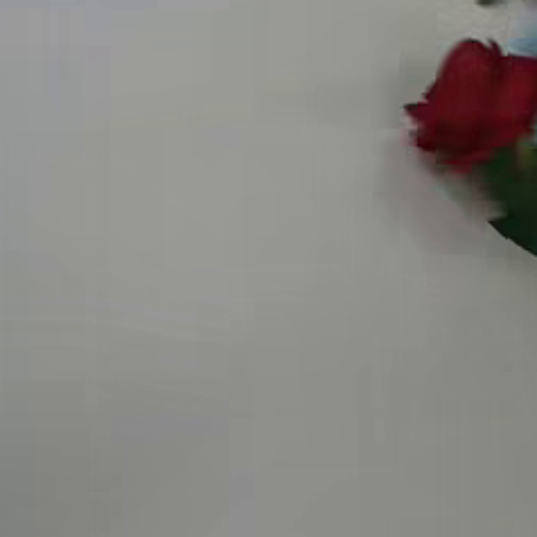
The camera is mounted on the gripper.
1. Planning a pinch grasp: is the red flower at pixel 474,104 narrower than the 4in finger gap? Write 1 for yes and 0 for no.
1
